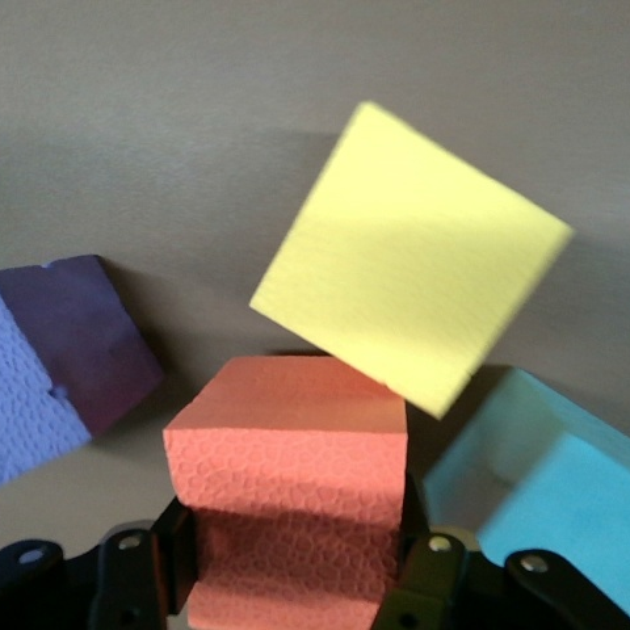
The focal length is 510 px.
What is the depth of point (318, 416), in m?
0.128
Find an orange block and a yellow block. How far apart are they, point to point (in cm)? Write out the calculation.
Orange block: pixel (286, 452), depth ≈ 12.1 cm
Yellow block: pixel (410, 259), depth ≈ 13.0 cm
Gap in the image plane ≈ 5.6 cm
Depth gap = 13.0 - 12.1 = 0.9 cm
Total distance = sqrt(gap in the image plane^2 + depth gap^2) = sqrt(5.6^2 + 0.9^2) = 5.7 cm
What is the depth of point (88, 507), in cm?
23.1
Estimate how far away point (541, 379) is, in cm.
20.0
